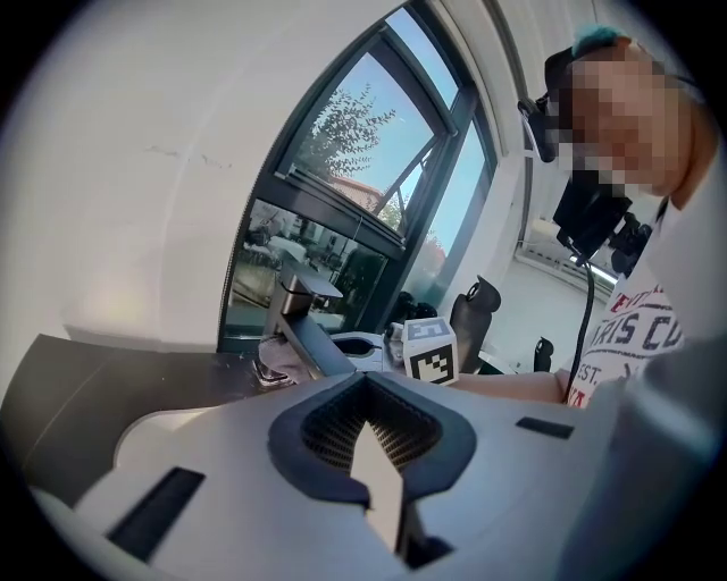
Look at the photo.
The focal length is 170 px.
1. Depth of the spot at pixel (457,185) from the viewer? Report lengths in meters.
1.152m or so.
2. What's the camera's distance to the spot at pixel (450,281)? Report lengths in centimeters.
Approximately 161.5cm.
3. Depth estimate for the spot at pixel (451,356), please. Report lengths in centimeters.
Depth: 17.7cm.
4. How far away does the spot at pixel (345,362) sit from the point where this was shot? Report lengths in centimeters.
About 17.8cm from the camera.
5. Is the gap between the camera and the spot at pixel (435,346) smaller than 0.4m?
yes
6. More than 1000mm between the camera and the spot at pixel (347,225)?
no
